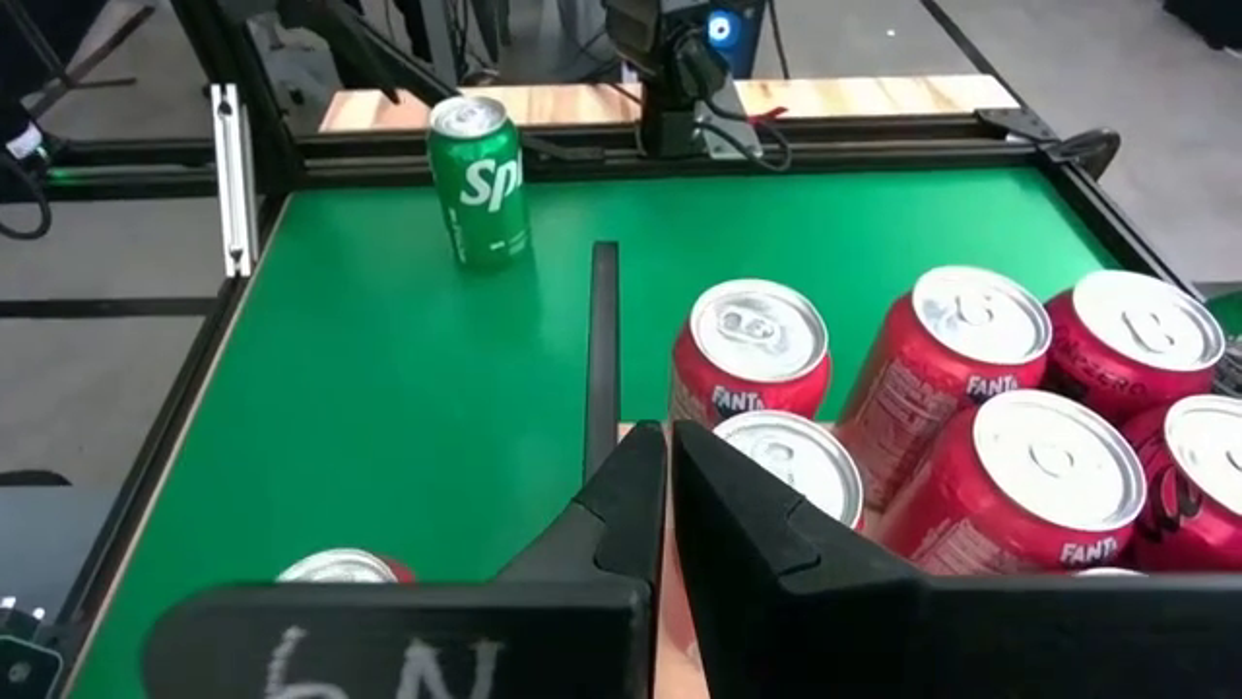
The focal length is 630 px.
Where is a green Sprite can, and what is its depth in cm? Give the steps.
Pixel: (472, 142)
Endpoints: (469, 97), (488, 267)
Span in pixels = √((488 - 469)² + (267 - 97)²) = 171 px
Real span ≈ 12.5 cm
Depth = focal length · real span / span in pixels = 630 · 12.5 / 171 = 46.1 cm
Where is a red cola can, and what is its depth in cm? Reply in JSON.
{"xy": [1136, 352], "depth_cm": 24.2}
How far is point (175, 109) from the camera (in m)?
2.210
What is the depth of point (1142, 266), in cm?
49.9
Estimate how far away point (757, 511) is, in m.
0.072
